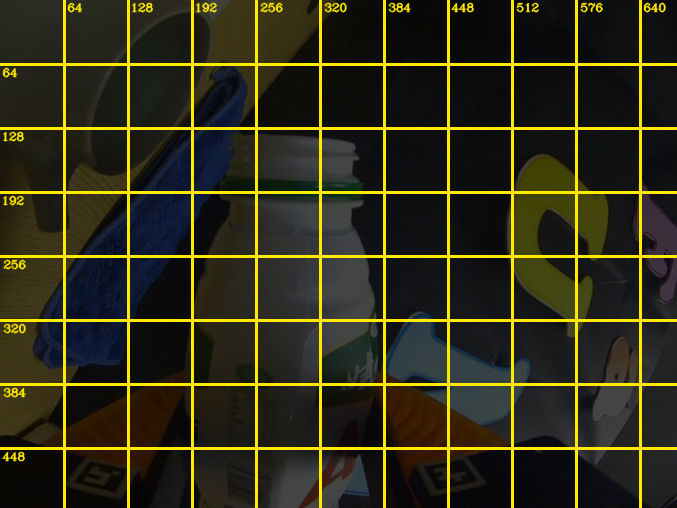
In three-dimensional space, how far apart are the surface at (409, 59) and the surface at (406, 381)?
59.5 cm
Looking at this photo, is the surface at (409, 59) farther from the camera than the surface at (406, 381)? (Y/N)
Y
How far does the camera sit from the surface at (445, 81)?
59.1 cm
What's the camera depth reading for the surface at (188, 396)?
10.6 cm
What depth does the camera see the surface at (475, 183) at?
56.9 cm
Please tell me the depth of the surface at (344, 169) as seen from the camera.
9.6 cm
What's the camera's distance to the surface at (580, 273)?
61.7 cm
